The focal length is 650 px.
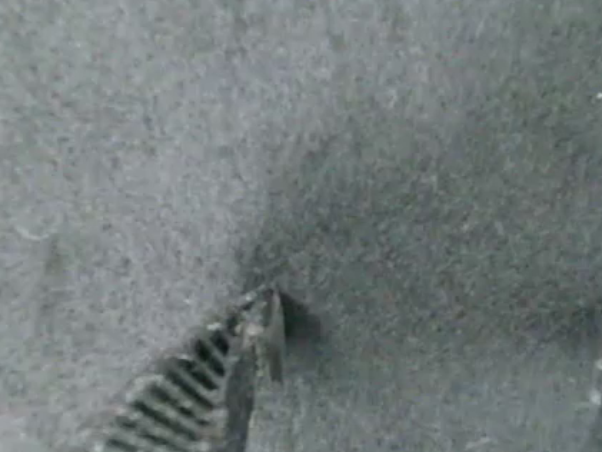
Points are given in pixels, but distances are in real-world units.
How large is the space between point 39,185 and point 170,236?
2.3cm

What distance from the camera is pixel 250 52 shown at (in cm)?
10.2

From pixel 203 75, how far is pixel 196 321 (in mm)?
42

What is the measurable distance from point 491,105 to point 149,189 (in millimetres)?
58

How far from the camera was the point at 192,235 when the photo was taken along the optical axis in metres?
0.111

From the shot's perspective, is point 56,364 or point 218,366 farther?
point 56,364

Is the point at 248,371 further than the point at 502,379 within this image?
No

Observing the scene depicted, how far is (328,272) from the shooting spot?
11.2 cm

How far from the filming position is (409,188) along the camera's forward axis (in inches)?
4.23

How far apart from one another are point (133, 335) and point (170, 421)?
3.5 centimetres

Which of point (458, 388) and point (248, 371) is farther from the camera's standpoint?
point (458, 388)

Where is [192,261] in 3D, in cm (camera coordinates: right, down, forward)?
(-1.9, 0.6, 11.2)

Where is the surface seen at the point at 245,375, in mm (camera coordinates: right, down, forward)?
(-8, 22, 94)

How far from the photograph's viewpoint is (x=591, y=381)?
11.6 centimetres

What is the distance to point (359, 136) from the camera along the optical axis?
10.5 centimetres

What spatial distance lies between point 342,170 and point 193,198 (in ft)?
0.082

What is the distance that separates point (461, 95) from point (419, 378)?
1.99 inches

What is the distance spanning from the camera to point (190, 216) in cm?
11.0

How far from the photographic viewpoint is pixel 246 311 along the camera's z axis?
109 mm

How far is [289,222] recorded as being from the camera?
4.31 inches

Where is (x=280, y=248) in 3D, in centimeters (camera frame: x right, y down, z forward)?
(-0.3, 0.4, 11.1)
